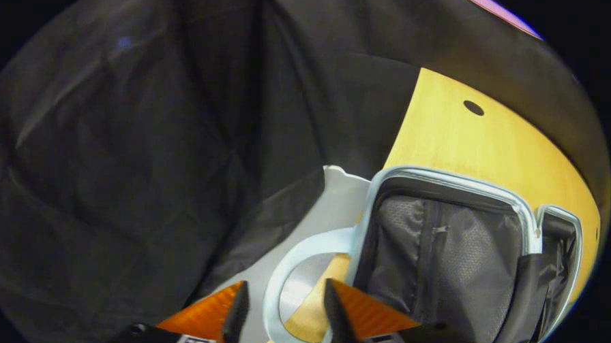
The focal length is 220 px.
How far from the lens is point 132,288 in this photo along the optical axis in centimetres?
38.7

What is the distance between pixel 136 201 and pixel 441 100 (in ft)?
2.187

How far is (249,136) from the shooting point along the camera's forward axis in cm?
58.3

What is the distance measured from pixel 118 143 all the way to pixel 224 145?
0.269 m

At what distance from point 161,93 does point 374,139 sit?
2.352 feet

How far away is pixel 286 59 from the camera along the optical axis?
0.525 m

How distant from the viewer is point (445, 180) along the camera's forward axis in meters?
0.170

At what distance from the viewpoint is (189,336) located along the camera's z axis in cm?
4.9

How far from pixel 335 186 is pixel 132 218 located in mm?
952

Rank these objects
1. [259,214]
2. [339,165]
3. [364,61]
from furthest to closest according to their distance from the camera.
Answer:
[339,165]
[259,214]
[364,61]

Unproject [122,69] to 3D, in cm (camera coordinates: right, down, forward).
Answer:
(-27.3, -20.0, 21.3)

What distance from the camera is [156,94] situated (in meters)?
0.297

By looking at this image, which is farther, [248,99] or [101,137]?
[248,99]

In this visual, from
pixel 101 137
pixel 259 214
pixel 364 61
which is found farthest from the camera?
pixel 259 214

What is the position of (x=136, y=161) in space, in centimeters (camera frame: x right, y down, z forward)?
(-31.2, -3.3, 32.0)

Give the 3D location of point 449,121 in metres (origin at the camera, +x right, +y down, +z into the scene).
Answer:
(0.257, -0.110, 0.321)

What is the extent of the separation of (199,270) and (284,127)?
618 millimetres

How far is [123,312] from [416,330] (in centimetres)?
81.1

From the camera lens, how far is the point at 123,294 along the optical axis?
36.0cm

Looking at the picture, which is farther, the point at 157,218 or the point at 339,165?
the point at 339,165

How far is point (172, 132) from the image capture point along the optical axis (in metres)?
0.366

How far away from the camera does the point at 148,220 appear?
1.281 ft

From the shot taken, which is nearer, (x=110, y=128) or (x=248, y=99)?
(x=110, y=128)
